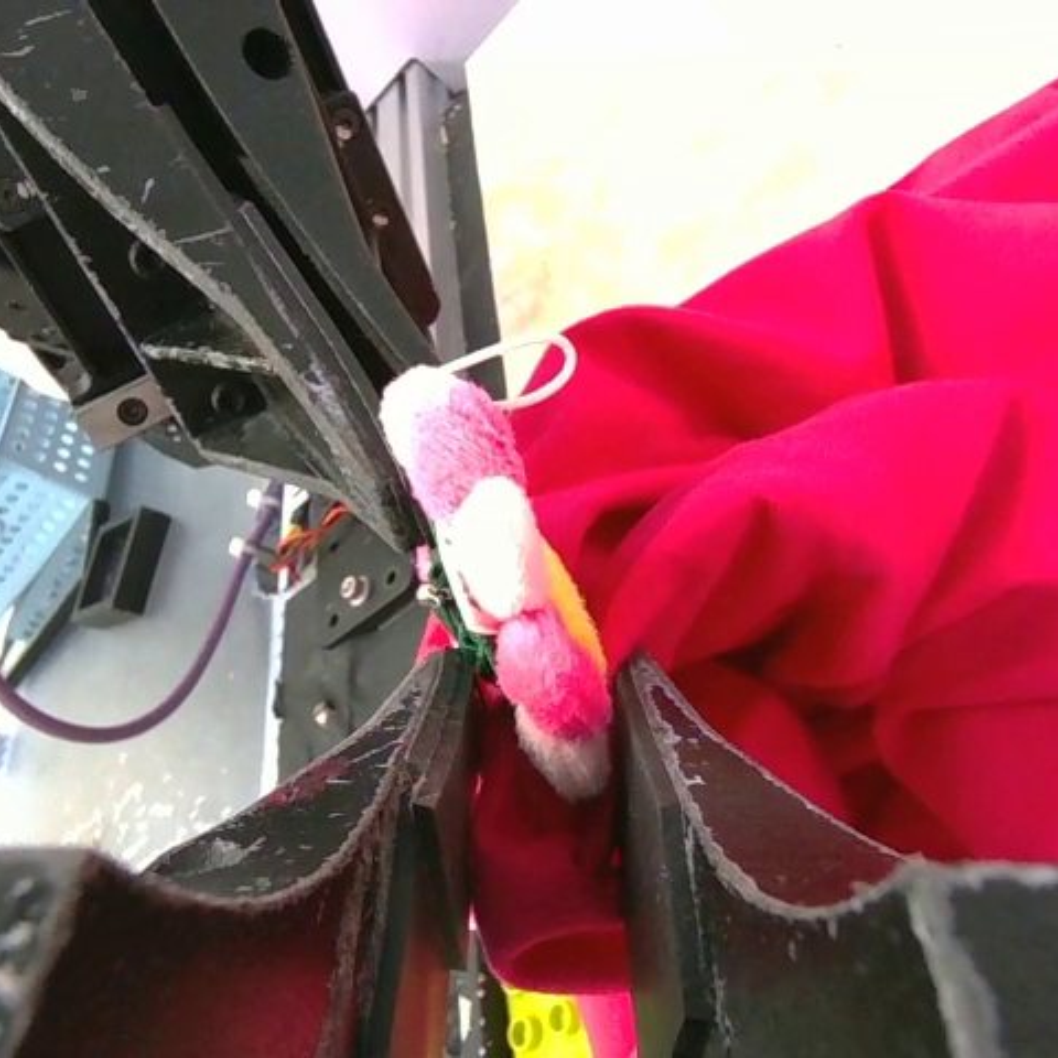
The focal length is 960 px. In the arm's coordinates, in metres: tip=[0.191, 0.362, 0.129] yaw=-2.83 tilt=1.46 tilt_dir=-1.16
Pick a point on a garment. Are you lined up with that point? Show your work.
Garment: pixel (1032, 516)
Spot straight below the gripper: (886, 817)
Gap right in the image ≈ 0.064 m
Gap up in the image ≈ 0.025 m
Image right, in the arm's axes = (cos(yaw), sin(yaw)) = (cos(-2.83), sin(-2.83)) = (-0.952, -0.307)
Image up, in the arm's axes = (-sin(yaw), cos(yaw)) = (0.307, -0.952)
Move = gap right * image right + gap up * image up = 0.064 * (-0.952, -0.307) + 0.025 * (0.307, -0.952) = (-0.053, -0.043) m
Goal = tip + move = (0.191, 0.362) + (-0.053, -0.043) = (0.138, 0.319) m
Length of the move = sqrt((-0.053)^2 + (-0.043)^2) = 0.068 m
Lined up (within 0.02 m)? 0.068 >= 0.02, so no
